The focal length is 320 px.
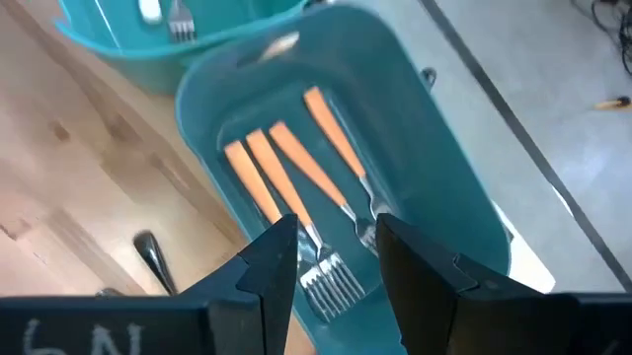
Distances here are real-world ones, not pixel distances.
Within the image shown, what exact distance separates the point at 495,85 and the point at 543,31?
0.503 metres

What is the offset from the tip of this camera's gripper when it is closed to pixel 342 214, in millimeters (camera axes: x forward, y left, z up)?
(241, -18, -22)

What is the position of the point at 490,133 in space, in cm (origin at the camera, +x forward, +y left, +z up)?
(152.4, -83.0, 20.6)

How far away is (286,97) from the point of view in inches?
13.41

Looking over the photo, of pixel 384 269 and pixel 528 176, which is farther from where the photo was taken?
pixel 528 176

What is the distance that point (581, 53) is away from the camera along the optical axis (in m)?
1.778

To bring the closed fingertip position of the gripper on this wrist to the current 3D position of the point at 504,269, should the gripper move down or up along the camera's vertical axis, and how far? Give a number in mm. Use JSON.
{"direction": "down", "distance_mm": 60}

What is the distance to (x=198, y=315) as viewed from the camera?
3.4cm

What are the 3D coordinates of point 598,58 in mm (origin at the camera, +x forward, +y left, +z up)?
(1816, -1612, 674)

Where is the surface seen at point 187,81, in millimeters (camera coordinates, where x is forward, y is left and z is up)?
(206, 82, 61)

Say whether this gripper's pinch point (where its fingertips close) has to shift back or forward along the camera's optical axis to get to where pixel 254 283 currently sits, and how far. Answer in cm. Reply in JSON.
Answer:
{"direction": "back", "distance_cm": 4.8}

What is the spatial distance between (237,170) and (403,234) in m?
0.248

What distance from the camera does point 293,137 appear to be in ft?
1.113

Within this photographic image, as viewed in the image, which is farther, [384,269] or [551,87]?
[551,87]

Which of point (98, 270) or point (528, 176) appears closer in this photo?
point (98, 270)

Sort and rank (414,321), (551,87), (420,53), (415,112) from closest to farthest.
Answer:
1. (414,321)
2. (415,112)
3. (420,53)
4. (551,87)

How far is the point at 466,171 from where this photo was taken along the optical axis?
0.866ft

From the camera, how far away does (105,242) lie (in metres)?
0.287

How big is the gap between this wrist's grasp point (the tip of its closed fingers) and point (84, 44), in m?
0.200

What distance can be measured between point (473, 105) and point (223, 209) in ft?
4.940

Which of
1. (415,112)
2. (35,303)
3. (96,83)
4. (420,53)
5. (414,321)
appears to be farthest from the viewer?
(420,53)

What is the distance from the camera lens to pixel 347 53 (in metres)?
0.286

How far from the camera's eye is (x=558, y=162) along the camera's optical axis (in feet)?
5.350

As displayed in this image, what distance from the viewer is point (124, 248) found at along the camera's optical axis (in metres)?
0.291

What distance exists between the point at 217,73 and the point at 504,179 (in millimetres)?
1602

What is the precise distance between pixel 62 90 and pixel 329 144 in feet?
0.842

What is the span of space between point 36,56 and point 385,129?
1.067 feet
